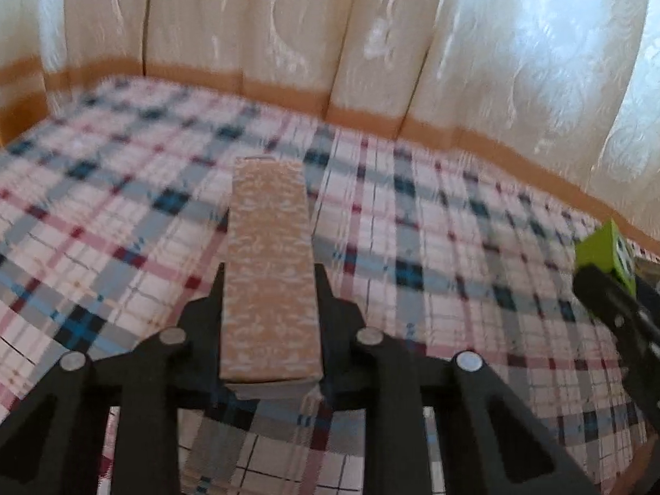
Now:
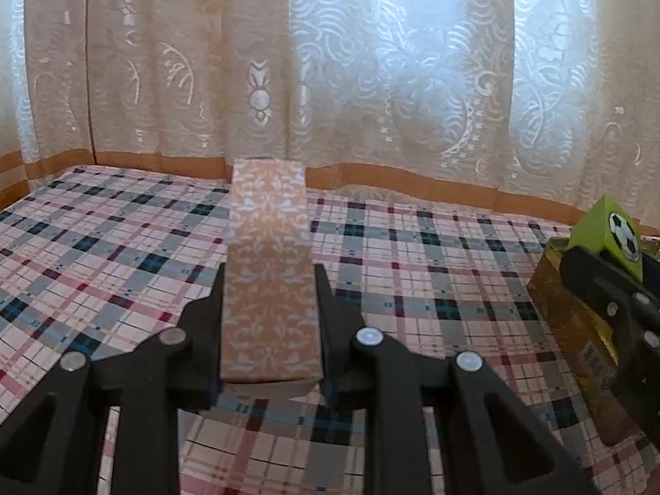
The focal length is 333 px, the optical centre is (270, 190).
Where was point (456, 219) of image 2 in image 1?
[546, 209]
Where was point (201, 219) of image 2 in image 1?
[319, 173]
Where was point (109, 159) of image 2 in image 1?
[166, 71]
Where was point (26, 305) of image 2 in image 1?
[99, 320]
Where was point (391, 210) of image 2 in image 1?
[497, 189]
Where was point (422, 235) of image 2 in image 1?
[529, 224]
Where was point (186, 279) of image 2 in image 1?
[338, 268]
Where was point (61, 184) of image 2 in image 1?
[100, 101]
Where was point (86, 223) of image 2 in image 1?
[156, 165]
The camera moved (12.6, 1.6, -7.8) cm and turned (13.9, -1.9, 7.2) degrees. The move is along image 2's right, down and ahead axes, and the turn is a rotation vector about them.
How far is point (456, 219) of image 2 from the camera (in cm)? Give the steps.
In image 1: (546, 209)
Lens distortion: too large to triangulate
Estimated depth ≈ 36.2 cm
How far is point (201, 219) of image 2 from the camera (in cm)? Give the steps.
In image 1: (319, 173)
Lens distortion: small
Without the rotation = (319, 173) rotated by (-13.9, 1.9, -7.2) degrees = (334, 248)
Parallax in x = 334 − 201 = 133 px
Pixels from centre = 334 − 270 = 64 px
Depth = (focal length × move right − pixels from centre × move ahead) / parallax = (333 × 12.6 − 64 × (-7.8)) / 133 = (4195.8 − (-499.2)) / 133 = 4695 / 133 = 35.3 cm
